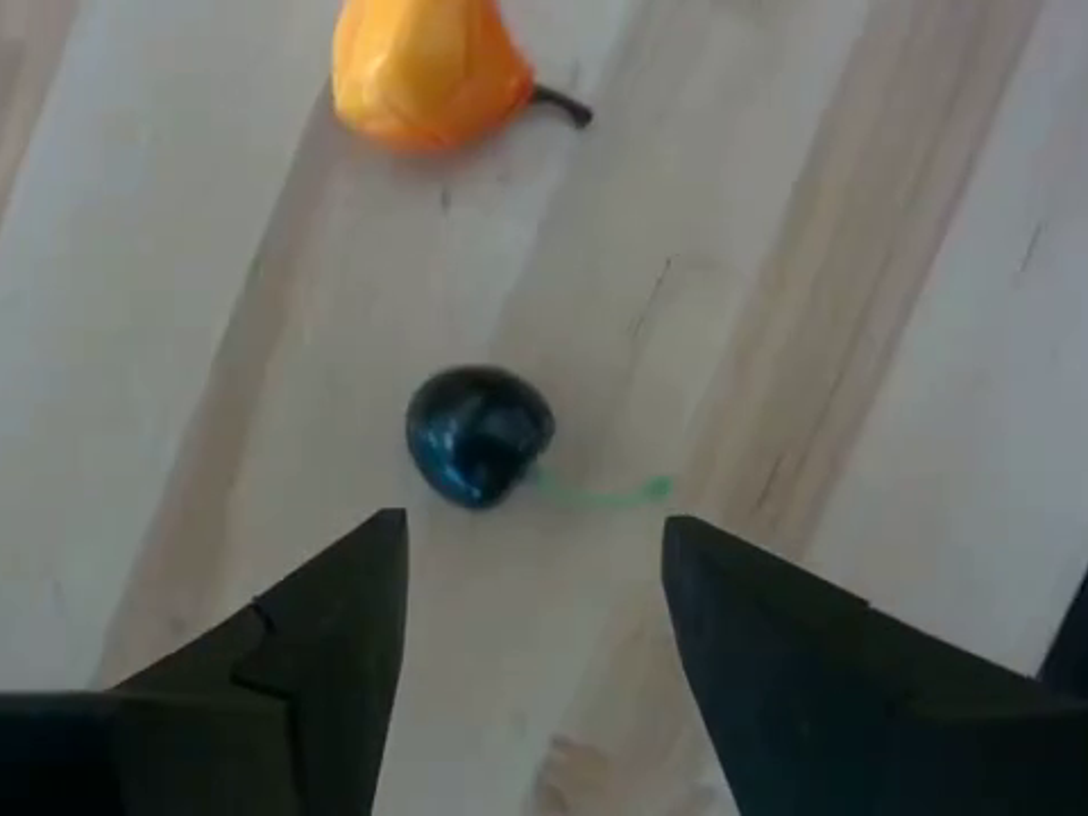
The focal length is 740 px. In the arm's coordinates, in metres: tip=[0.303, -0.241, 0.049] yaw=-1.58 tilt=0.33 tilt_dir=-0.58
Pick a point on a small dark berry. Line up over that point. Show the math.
Small dark berry: at (481, 436)
Going straight down, the gripper lands at: (504, 510)
Gap right in the image ~ -0.004 m
Gap up in the image ~ 0.014 m
Image right, in the arm's axes = (cos(yaw), sin(yaw)) = (cos(-1.58), sin(-1.58)) = (-0.009, -1.000)
Image up, in the arm's axes = (-sin(yaw), cos(yaw)) = (1.000, -0.009)
Move = gap right * image right + gap up * image up = -0.004 * (-0.009, -1.000) + 0.014 * (1.000, -0.009) = (0.014, 0.004) m
Target = tip + move = (0.303, -0.241) + (0.014, 0.004) = (0.317, -0.237) m
Distance to move = sqrt(0.014**2 + 0.004**2) = 0.015 m
Lined up to begin with (within 0.02 m)? 0.015 < 0.02, so yes
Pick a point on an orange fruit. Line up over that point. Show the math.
Orange fruit: at (427, 66)
Going straight down, the gripper lands at: (504, 510)
Gap right in the image ~ -0.015 m
Gap up in the image ~ 0.073 m
Image right, in the arm's axes = (cos(yaw), sin(yaw)) = (cos(-1.58), sin(-1.58)) = (-0.009, -1.000)
Image up, in the arm's axes = (-sin(yaw), cos(yaw)) = (1.000, -0.009)
Move = gap right * image right + gap up * image up = -0.015 * (-0.009, -1.000) + 0.073 * (1.000, -0.009) = (0.073, 0.014) m
Target = tip + move = (0.303, -0.241) + (0.073, 0.014) = (0.376, -0.227) m
Distance to move = sqrt(0.073**2 + 0.014**2) = 0.074 m
Lined up to begin with (within 0.02 m)? 0.074 >= 0.02, so no
